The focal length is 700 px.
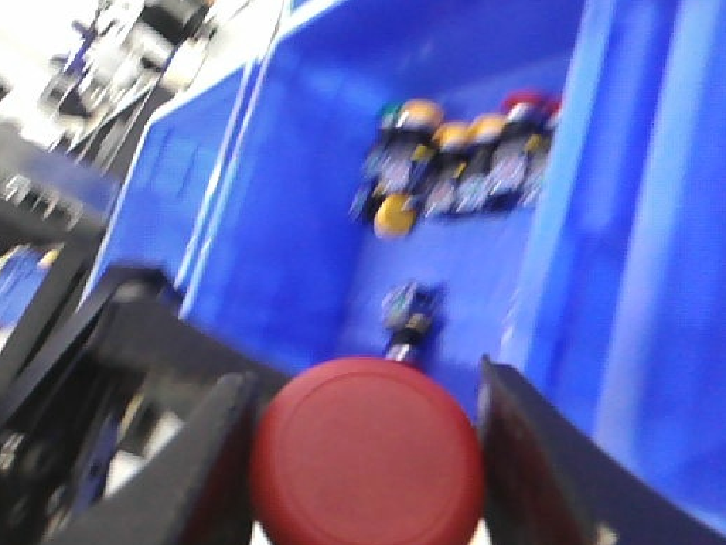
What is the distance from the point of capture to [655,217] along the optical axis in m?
0.245

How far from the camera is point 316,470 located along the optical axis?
103mm

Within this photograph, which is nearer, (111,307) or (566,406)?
(111,307)

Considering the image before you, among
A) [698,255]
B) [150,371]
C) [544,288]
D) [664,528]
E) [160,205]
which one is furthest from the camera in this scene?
[160,205]

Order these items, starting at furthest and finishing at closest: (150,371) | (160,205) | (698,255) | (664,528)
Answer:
(160,205)
(698,255)
(150,371)
(664,528)

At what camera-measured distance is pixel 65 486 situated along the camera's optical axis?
17.8 cm

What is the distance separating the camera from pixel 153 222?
1069mm

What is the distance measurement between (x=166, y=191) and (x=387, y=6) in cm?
62.2

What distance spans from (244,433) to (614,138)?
0.801 ft

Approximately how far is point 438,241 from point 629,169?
0.333 m

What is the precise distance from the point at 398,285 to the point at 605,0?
0.383 m

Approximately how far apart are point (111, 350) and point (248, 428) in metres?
0.098

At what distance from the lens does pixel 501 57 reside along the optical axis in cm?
58.4

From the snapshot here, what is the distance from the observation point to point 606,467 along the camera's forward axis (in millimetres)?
84

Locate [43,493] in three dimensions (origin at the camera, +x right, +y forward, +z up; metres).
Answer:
(-0.079, 0.175, -0.054)

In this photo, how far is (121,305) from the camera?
199 mm

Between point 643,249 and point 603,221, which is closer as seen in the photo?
point 643,249

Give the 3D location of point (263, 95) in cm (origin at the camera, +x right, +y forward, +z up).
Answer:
(-9.6, 66.5, 17.1)

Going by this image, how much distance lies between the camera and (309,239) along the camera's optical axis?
0.692 meters

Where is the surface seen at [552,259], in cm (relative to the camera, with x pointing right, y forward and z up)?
(7.6, 28.2, 0.5)

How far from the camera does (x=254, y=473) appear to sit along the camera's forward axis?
0.102m

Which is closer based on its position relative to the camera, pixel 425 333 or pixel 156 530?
pixel 156 530
